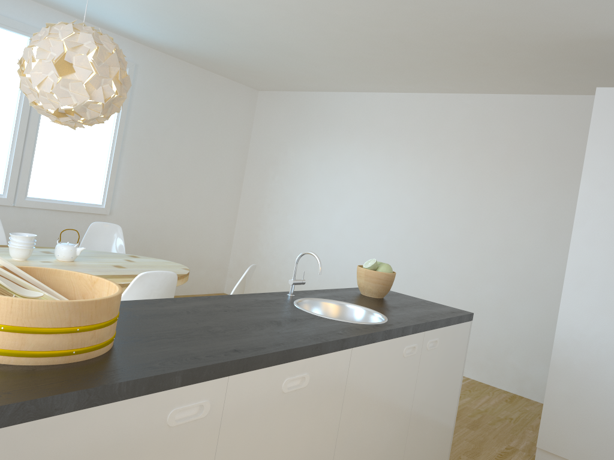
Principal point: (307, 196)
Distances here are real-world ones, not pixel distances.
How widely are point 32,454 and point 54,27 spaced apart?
2.72 m

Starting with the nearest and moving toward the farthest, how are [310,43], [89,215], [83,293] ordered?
[83,293], [310,43], [89,215]

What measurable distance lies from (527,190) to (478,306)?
117 centimetres

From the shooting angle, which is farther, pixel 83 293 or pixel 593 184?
pixel 593 184

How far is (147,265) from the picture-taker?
151 inches

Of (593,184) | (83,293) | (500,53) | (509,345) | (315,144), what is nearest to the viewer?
(83,293)

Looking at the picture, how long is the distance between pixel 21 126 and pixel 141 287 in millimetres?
2798

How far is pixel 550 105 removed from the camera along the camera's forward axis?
189 inches

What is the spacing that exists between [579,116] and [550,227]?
3.31ft

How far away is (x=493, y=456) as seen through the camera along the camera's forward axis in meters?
3.32

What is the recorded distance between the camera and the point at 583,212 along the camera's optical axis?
10.9 feet

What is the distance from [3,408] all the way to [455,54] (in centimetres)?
392

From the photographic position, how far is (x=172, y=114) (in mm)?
5958

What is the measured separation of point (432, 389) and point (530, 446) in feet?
5.43

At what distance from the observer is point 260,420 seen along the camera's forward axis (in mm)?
1484

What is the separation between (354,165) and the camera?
19.6ft

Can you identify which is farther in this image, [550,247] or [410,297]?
[550,247]

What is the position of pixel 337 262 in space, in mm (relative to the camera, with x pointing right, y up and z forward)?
(347, -738, 5972)

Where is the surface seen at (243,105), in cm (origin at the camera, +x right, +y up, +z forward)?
(-81, 117, 681)

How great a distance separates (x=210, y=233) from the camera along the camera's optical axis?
21.8 ft

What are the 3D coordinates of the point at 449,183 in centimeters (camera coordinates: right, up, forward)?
(142, 13, 529)

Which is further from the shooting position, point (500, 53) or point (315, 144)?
point (315, 144)

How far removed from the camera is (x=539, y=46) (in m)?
3.65
